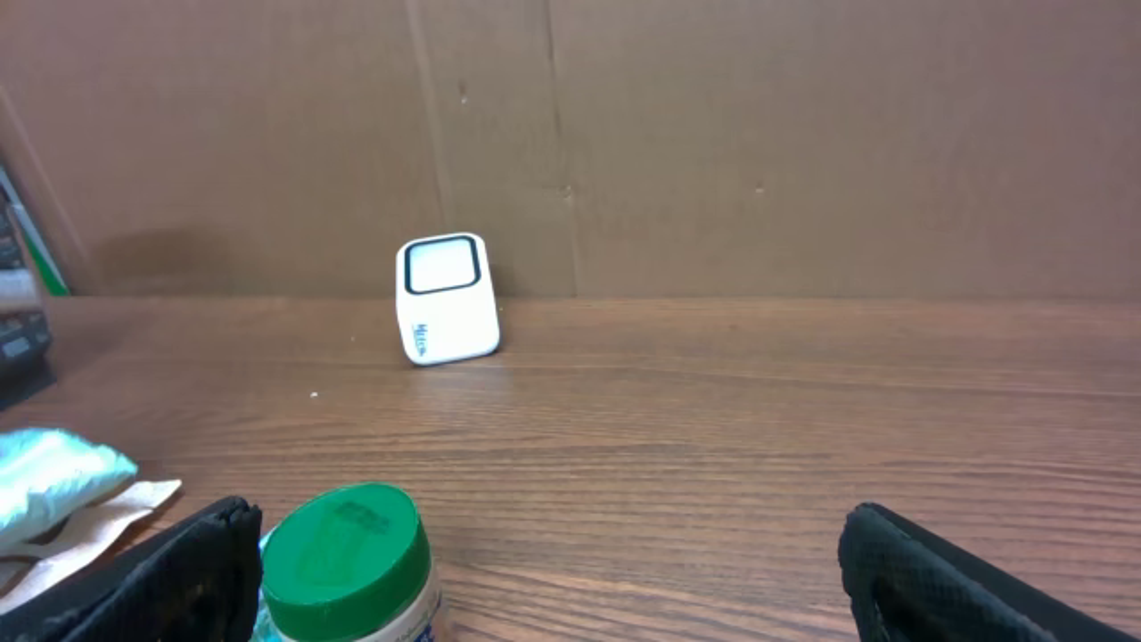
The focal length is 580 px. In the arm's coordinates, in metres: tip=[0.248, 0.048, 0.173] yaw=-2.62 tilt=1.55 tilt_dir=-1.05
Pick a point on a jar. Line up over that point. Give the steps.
Jar: at (350, 580)
Where the gripper would land: below the image
Gap right in the image ≈ -0.093 m
Gap up in the image ≈ 0.083 m
Image right, in the arm's axes = (cos(yaw), sin(yaw)) = (cos(-2.62), sin(-2.62)) = (-0.867, -0.498)
Image up, in the arm's axes = (-sin(yaw), cos(yaw)) = (0.498, -0.867)
Move = gap right · image right + gap up · image up = -0.093 · (-0.867, -0.498) + 0.083 · (0.498, -0.867) = (0.122, -0.026) m
Target = tip + move = (0.248, 0.048) + (0.122, -0.026) = (0.370, 0.022) m
Distance to move = √(0.122² + (-0.026)²) = 0.125 m
Lined up already (within 0.02 m)? 0.125 ≥ 0.02, so no
